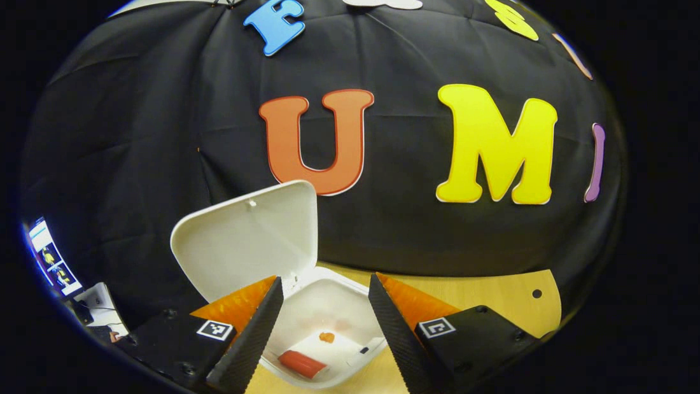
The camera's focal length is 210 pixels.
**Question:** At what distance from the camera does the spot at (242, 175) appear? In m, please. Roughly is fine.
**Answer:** Around 0.54 m.

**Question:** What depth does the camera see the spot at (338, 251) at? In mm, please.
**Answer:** Around 561 mm.

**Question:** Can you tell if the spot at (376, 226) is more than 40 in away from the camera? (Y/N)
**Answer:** N.

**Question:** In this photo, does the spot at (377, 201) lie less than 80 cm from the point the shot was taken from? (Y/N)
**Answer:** Y.

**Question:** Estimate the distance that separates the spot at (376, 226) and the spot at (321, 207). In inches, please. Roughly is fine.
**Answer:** Around 6 in.

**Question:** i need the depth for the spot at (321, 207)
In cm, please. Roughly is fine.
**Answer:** Around 51 cm.

